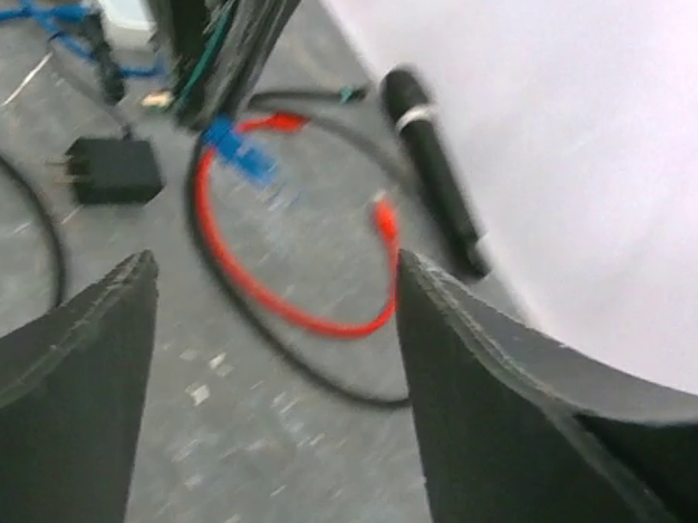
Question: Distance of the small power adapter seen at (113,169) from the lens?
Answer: 392 mm

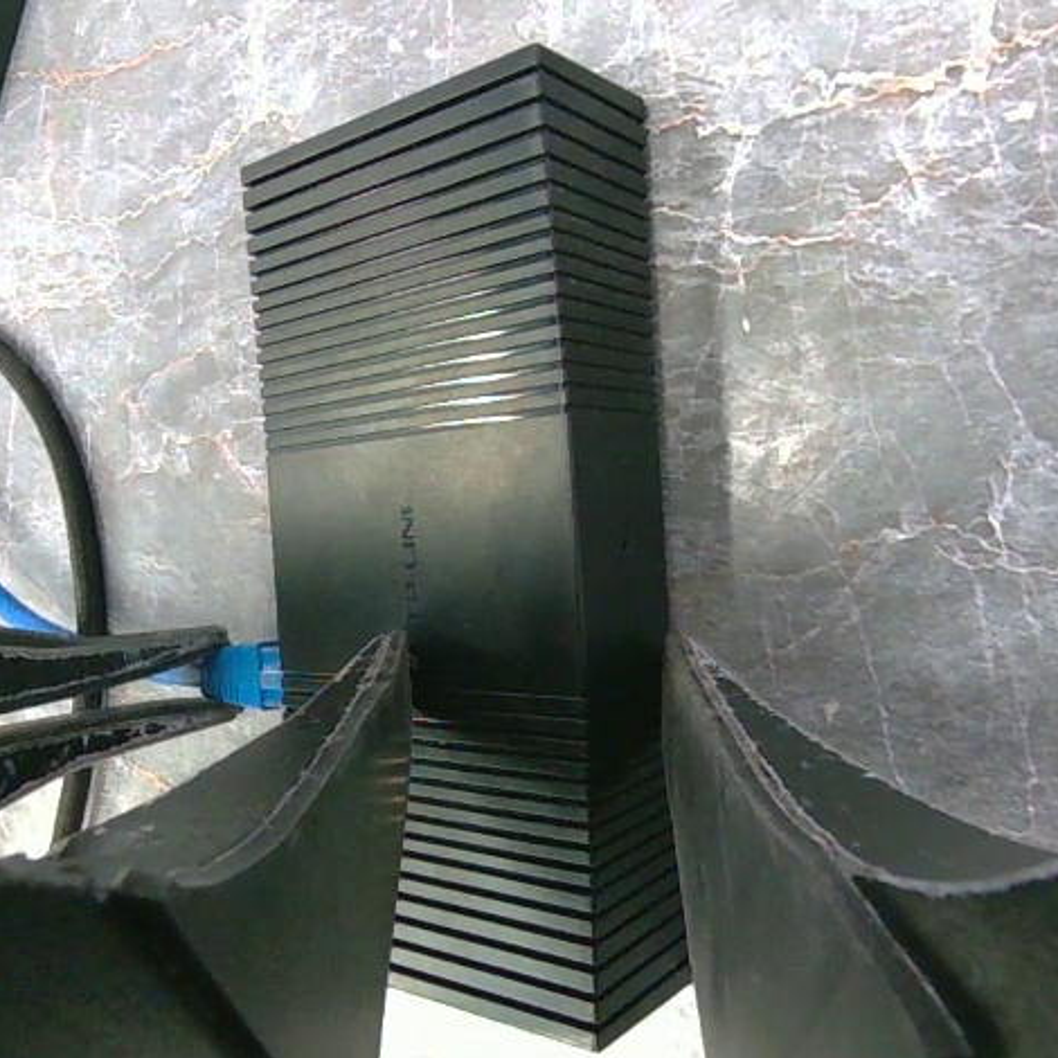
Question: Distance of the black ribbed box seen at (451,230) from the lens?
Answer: 143 mm

